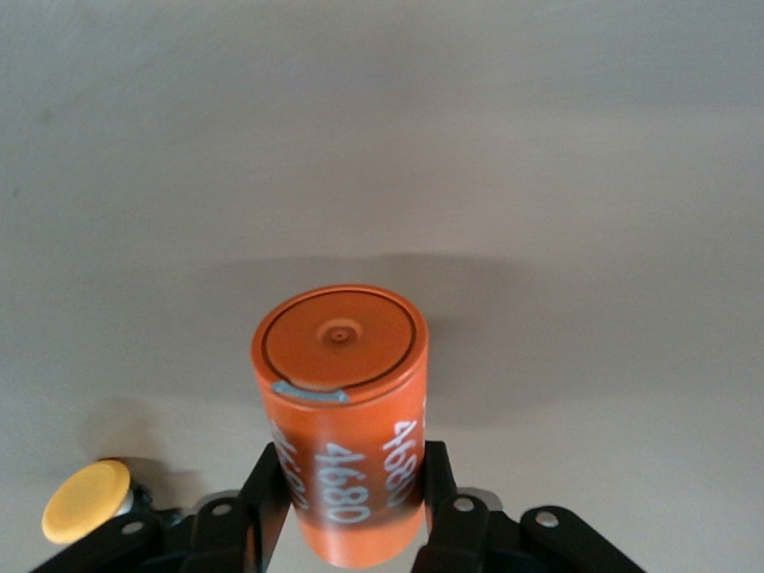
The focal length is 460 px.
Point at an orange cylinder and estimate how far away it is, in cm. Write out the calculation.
Position in the image: (340, 351)
Edge pixels: (271, 426), (423, 426)
Apparent size = 423 - 271 = 152 px
Actual size ≈ 3.9 cm
Depth = focal length · actual size / apparent size = 460 · 3.9 / 152 = 11.8 cm
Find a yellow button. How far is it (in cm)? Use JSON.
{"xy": [91, 496], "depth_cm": 21.2}
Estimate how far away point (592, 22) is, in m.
0.12
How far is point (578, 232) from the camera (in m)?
0.15
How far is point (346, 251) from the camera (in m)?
0.16
